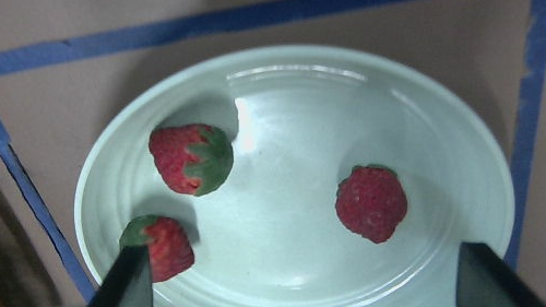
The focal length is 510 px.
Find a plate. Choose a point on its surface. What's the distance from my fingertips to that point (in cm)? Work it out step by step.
Where the fingertips would meet: at (303, 255), depth ≈ 15.9 cm
Plate: at (289, 263), depth ≈ 27.0 cm
Ahead = object depth − fingertip depth = 27.0 − 15.9 = 11.1 cm
Right of the fingertips ≈ 0.1 cm
Down from the fingertips ≈ 3.2 cm
Total distance = √(ahead² + right² + down²) = √(11.1² + 0.1² + 3.2²) = 11.6 cm
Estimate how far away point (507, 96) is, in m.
0.22
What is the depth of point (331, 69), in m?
0.19
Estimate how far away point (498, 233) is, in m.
0.23
